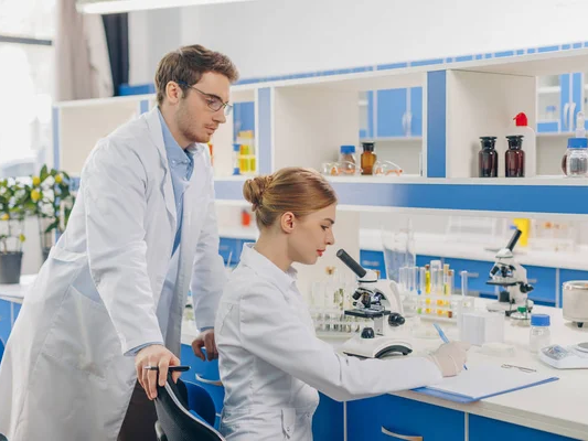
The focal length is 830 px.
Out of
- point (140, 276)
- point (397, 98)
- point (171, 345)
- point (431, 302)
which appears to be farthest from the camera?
point (397, 98)

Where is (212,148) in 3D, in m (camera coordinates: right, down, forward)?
(-0.36, -0.31, 3.62)

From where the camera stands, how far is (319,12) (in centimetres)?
574

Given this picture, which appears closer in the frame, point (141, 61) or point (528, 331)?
point (528, 331)

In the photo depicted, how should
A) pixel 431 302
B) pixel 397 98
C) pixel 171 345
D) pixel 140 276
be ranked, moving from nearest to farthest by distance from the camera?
1. pixel 140 276
2. pixel 171 345
3. pixel 431 302
4. pixel 397 98

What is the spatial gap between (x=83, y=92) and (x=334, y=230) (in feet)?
9.17

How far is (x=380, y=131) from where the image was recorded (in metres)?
5.73

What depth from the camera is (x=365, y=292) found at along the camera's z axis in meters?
2.50

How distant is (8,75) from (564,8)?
3834mm

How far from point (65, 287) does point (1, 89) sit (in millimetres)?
4120

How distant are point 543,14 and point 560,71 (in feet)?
7.64

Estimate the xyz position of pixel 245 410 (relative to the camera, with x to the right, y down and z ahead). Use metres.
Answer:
(-0.11, 0.44, 1.91)

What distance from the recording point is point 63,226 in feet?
14.2

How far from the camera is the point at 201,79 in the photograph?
221 centimetres

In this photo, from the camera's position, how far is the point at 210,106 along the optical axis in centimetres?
223

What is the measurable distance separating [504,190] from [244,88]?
1.21 metres

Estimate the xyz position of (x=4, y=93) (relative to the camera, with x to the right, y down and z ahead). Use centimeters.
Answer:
(-208, -92, 601)

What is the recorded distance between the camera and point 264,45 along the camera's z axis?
6035mm

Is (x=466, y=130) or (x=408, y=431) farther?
(x=466, y=130)

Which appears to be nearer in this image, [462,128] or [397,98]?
[462,128]

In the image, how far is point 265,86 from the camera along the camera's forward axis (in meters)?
3.15

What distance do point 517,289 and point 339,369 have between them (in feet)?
4.01

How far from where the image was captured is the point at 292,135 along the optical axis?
317 cm
